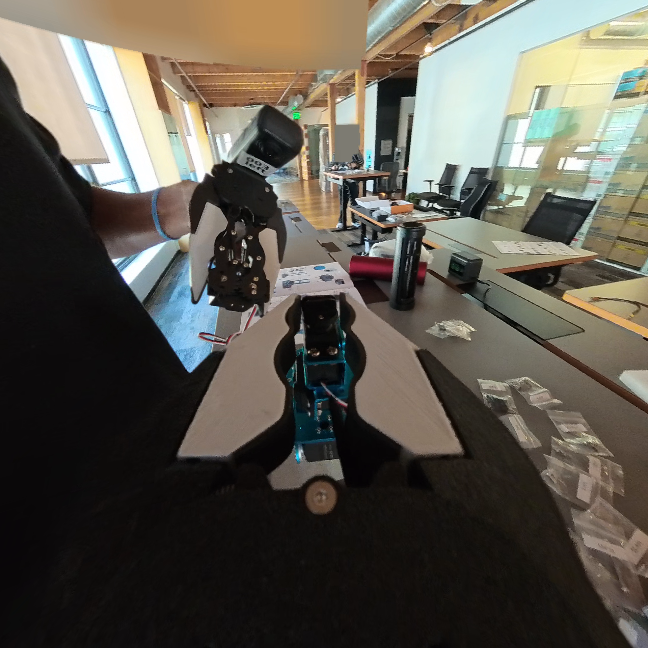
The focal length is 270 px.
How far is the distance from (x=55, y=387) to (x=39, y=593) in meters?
0.121

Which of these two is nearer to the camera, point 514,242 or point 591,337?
point 591,337

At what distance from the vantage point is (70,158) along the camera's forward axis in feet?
7.512

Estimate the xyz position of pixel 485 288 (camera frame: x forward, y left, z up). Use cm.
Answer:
(68.6, -40.7, 9.1)

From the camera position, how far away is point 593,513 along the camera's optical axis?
10.37 inches

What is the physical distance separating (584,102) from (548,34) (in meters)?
1.075

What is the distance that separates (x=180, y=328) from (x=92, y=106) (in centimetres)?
289.9

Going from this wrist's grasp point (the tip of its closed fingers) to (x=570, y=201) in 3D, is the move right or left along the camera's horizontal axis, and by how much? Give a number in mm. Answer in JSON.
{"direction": "right", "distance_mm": 1880}

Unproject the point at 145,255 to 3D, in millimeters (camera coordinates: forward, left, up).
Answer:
(3595, 2354, 908)

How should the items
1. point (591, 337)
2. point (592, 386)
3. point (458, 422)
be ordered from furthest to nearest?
point (591, 337)
point (592, 386)
point (458, 422)

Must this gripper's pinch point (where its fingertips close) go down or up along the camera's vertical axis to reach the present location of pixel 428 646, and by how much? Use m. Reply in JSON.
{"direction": "down", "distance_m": 0.060}

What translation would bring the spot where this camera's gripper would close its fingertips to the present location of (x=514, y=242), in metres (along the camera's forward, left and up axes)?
(1.804, -1.374, 0.569)

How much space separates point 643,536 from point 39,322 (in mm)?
526

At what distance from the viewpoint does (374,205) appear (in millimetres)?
3258

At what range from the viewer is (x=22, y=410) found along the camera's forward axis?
0.555ft

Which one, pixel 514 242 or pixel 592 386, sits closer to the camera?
pixel 592 386

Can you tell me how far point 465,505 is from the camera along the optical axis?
0.177 feet

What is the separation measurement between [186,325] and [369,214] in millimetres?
2385

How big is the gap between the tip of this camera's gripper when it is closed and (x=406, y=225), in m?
0.457

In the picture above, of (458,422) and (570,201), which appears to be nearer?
(458,422)

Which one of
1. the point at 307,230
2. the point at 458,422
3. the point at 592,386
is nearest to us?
the point at 458,422

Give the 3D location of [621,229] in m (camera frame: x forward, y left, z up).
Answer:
(3.234, -3.535, 1.122)

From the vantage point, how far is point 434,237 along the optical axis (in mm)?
2186

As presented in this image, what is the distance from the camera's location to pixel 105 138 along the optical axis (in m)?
3.400

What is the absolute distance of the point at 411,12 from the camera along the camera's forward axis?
337.2cm

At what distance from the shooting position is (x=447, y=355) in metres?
0.475

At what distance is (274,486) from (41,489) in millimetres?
194
